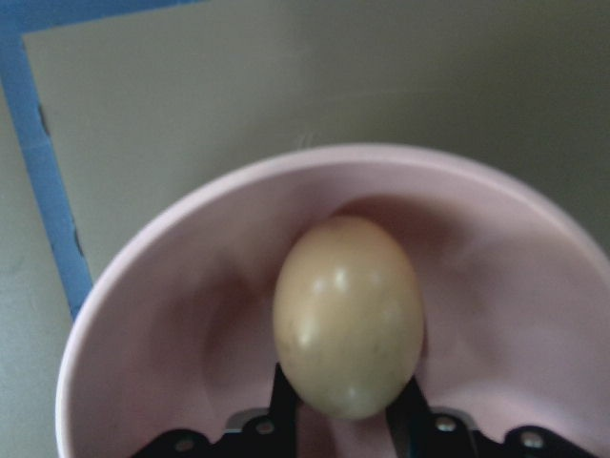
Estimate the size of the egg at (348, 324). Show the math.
True size ≈ 5.5 cm
Edges: (348, 216), (348, 418)
Size in the image = 418 - 216 = 202 px
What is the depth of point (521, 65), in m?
0.137
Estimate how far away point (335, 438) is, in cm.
14.9
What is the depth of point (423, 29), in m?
0.134
